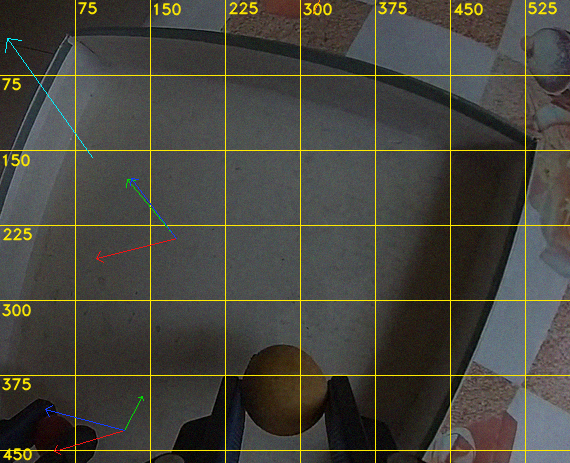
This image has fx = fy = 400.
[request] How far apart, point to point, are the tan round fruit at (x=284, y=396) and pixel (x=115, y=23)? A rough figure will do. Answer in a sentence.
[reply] The real-world distance between the tan round fruit at (x=284, y=396) and pixel (x=115, y=23) is approximately 1.21 m.
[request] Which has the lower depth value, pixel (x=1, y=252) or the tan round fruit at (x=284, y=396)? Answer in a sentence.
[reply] Comparing how far pixel (x=1, y=252) and the tan round fruit at (x=284, y=396) are from the camera, the nearer is the tan round fruit at (x=284, y=396).
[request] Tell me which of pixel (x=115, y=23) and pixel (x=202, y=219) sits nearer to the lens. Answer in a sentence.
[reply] Between pixel (x=115, y=23) and pixel (x=202, y=219), the one closer to the camera is pixel (x=202, y=219).
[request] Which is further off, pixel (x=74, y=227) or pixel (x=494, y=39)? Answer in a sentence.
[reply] Of pixel (x=74, y=227) and pixel (x=494, y=39), the camera is farther from pixel (x=74, y=227).
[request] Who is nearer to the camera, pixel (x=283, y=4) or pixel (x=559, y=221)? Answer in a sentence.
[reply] In the depth comparison of pixel (x=283, y=4) and pixel (x=559, y=221), the closer one is pixel (x=559, y=221).
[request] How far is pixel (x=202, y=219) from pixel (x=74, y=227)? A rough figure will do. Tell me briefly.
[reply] The straight-line distance between pixel (x=202, y=219) and pixel (x=74, y=227) is 0.07 m.
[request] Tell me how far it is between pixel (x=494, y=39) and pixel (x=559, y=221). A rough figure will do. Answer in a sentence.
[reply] A straight line from pixel (x=494, y=39) to pixel (x=559, y=221) would be 0.09 m long.
